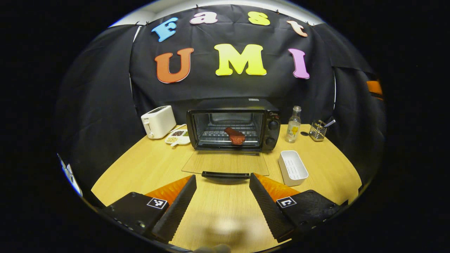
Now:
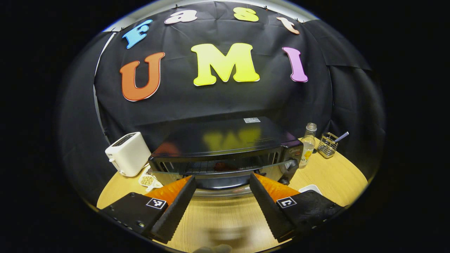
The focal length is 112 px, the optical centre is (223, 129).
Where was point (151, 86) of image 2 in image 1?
[182, 72]
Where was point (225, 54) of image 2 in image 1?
[240, 53]
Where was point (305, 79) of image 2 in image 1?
[306, 76]
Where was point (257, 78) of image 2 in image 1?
[264, 73]
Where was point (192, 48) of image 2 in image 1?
[215, 47]
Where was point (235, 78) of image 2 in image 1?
[247, 71]
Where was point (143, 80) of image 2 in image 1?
[176, 68]
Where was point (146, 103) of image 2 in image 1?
[177, 85]
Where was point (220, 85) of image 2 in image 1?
[235, 76]
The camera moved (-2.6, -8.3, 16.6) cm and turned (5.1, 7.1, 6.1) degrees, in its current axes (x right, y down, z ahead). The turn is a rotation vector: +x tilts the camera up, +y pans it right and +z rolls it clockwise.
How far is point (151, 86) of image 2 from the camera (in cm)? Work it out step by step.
In image 1: (182, 72)
Lens distortion: too large to triangulate
Estimated depth ≈ 42.4 cm
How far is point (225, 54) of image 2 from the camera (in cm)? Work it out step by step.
In image 1: (240, 53)
Lens distortion: too large to triangulate
Estimated depth ≈ 43.5 cm
